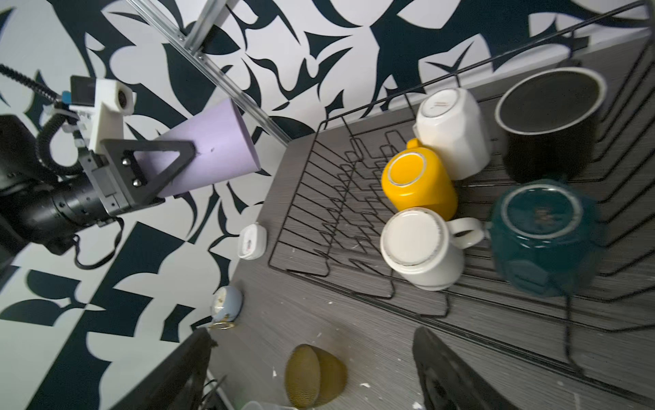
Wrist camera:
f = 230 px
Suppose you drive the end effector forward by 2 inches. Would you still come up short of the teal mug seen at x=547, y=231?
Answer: Yes
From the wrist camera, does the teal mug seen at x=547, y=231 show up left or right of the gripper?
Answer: Right
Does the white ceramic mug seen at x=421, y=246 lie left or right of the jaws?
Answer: Right
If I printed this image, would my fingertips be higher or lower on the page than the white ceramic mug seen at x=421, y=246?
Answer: Lower
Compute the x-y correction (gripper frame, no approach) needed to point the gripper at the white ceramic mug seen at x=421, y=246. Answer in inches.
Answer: 5.1 inches right, 2.8 inches down
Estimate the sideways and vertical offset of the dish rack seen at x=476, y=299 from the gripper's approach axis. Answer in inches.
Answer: 8.5 inches right, 5.8 inches down
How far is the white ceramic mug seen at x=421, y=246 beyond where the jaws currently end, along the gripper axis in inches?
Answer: 6.2 inches
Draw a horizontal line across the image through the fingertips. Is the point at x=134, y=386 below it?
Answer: Yes
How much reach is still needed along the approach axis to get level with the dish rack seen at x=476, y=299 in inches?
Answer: 5.9 inches
